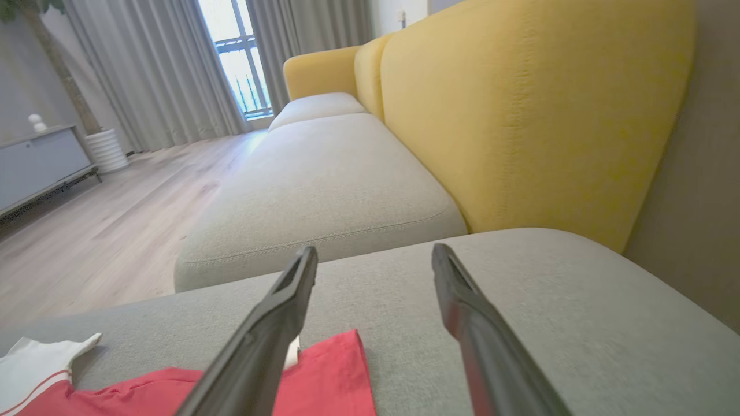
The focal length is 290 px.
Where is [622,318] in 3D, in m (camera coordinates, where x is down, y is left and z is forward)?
(0.077, -0.222, 0.243)

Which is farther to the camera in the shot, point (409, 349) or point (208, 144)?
point (208, 144)

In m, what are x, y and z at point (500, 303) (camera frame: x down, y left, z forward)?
(0.069, -0.124, 0.269)

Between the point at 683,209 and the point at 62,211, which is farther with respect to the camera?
the point at 62,211

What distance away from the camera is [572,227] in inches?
19.37

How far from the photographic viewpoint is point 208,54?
289.2 cm

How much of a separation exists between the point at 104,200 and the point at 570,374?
267.0 cm

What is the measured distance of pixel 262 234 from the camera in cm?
50.7

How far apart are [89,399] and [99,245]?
5.128 feet

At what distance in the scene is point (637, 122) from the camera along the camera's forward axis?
407 millimetres

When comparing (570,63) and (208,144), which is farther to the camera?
(208,144)

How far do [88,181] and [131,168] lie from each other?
0.358m

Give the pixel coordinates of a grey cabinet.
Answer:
(34, 162)

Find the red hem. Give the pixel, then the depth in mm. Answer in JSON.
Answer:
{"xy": [329, 376], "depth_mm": 214}

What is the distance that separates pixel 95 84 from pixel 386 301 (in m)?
4.115

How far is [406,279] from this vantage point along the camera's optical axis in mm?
316

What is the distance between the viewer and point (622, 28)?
0.346 meters

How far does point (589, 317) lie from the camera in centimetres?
24.6

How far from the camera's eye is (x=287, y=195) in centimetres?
59.0
